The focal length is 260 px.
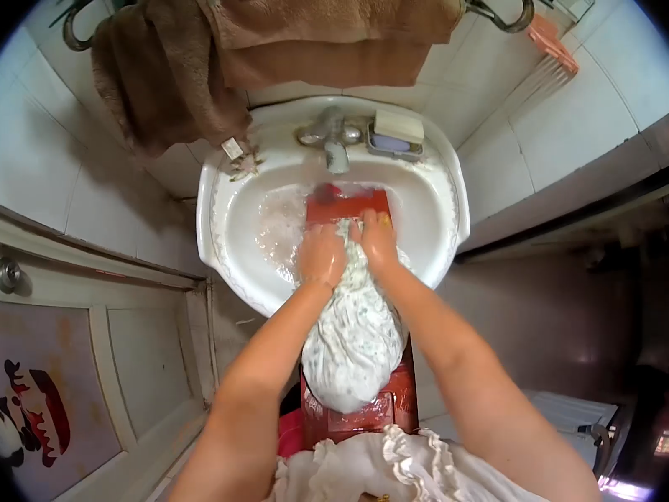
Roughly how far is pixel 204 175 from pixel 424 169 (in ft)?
1.552

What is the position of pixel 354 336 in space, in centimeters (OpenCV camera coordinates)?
(3.0, 12.9, 37.2)

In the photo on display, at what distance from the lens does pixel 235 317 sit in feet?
3.911

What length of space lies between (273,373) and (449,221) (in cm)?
45.3

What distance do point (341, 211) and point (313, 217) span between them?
0.209 feet

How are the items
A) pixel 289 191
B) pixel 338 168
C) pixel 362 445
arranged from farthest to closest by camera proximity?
pixel 289 191 → pixel 338 168 → pixel 362 445

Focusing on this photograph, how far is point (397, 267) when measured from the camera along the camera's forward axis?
0.411m

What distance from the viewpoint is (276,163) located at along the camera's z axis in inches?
20.33

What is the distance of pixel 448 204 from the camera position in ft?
1.713

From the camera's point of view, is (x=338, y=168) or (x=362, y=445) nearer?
(x=362, y=445)

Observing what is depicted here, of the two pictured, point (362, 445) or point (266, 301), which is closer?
point (362, 445)

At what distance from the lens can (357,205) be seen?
0.583 metres

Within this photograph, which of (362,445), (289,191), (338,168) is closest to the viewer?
(362,445)

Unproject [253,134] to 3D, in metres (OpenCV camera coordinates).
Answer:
(-0.180, -0.258, 0.510)

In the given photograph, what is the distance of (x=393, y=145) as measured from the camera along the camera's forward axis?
0.510m

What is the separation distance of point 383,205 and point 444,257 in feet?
0.609

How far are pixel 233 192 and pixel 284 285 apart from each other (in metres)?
0.220

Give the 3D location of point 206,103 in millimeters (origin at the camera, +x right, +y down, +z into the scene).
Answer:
(-189, -218, 299)

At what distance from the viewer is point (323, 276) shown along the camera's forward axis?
0.414 m

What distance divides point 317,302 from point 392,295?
0.390 feet

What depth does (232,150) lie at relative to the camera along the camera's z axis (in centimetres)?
42.3

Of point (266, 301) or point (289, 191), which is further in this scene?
point (289, 191)

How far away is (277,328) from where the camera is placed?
0.330 meters
